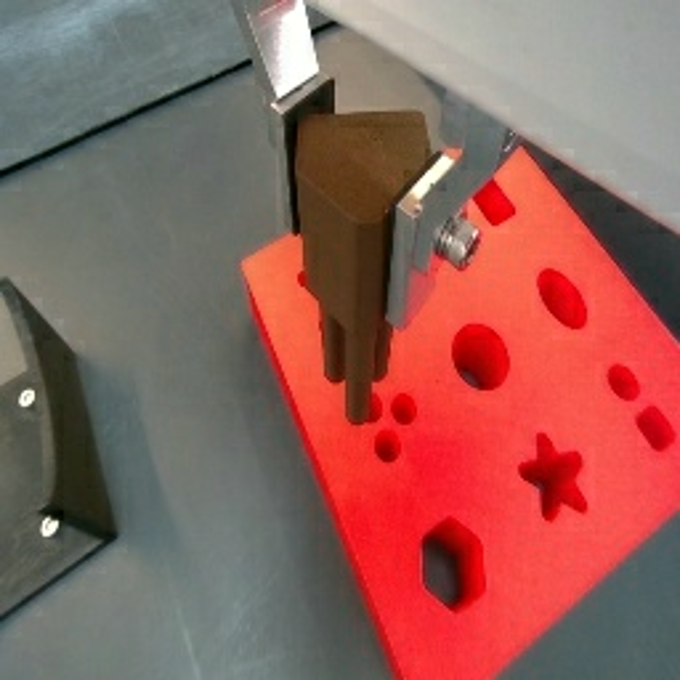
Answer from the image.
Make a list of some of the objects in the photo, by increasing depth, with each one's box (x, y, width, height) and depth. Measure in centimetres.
black plastic bracket: [0, 279, 114, 340]; 21.2 cm
red board with holes: [244, 151, 436, 529]; 23.7 cm

